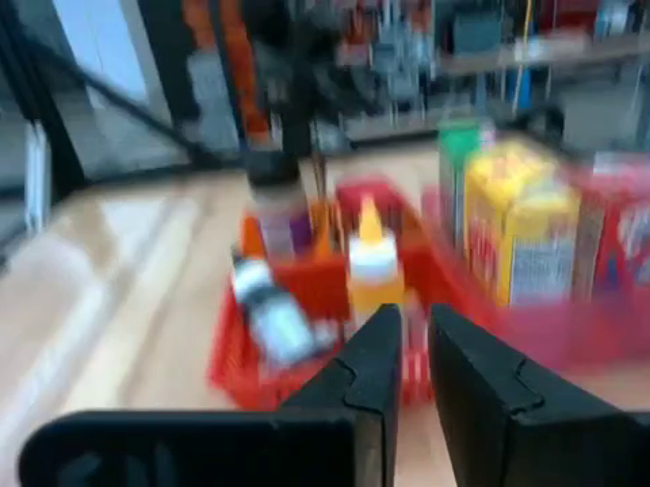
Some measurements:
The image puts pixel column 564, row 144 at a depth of 57.9 centimeters.
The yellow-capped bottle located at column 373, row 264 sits 24.3 centimeters from the camera.
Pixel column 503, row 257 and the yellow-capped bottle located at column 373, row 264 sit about 7.5 centimeters from each other.
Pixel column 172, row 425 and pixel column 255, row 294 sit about 25.2 centimeters from each other.
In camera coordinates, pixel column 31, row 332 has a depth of 39.6 centimeters.
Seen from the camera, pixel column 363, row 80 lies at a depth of 53.4 centimeters.
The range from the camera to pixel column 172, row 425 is 3.6 centimeters.
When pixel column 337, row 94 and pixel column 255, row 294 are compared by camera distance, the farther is pixel column 337, row 94.
